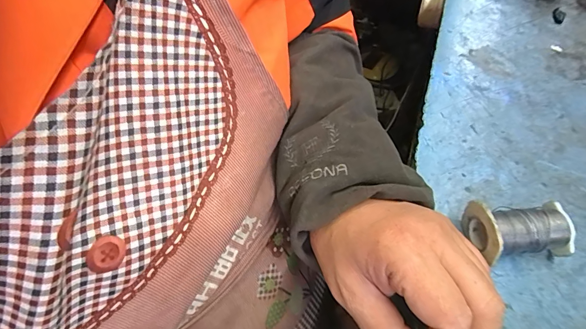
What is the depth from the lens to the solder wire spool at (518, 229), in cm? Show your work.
Opposite edges: (462, 231), (575, 233)
Physical size across the line of sight ≈ 8.4 cm
Apparent size = √((575 − 462)² + (233 − 231)²) = 113 px
Focal length ≈ 360 px
Depth = focal length × physical size / apparent size = 360 × 8.4 / 113 = 26.8 cm
